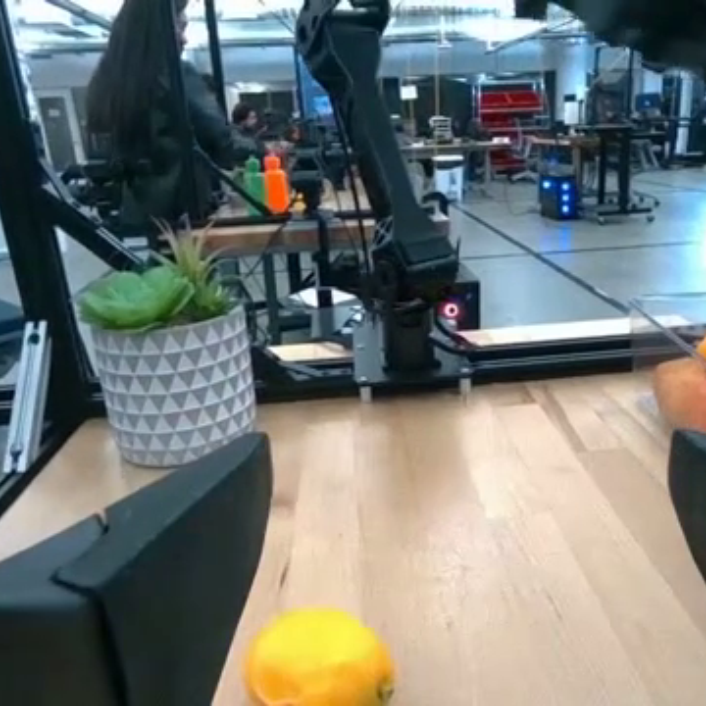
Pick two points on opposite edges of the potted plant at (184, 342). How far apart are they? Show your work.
True span: about 12.5 cm
Edge pixels: (98, 366), (245, 326)
Apparent span = sqrt((245 - 98)^2 + (366 - 326)^2) = 152 px
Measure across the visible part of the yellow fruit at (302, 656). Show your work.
True span: about 6.7 cm
Edge pixels: (248, 656), (389, 656)
Apparent span = 389 - 248 = 141 px
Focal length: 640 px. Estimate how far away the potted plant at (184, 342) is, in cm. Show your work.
Distance = focal length * true span / apparent span = 640 * 12.5 / 152 = 52.6 cm
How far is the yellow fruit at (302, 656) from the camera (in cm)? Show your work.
Distance = focal length * true span / apparent span = 640 * 6.7 / 141 = 30.4 cm
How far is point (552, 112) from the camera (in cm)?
579.3
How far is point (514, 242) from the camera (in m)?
5.349
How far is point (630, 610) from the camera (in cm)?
37.1
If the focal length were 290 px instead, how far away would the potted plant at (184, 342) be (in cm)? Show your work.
Distance = focal length * true span / apparent span = 290 * 12.5 / 152 = 23.8 cm
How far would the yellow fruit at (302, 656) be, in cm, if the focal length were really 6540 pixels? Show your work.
Distance = focal length * true span / apparent span = 6540 * 6.7 / 141 = 310.8 cm
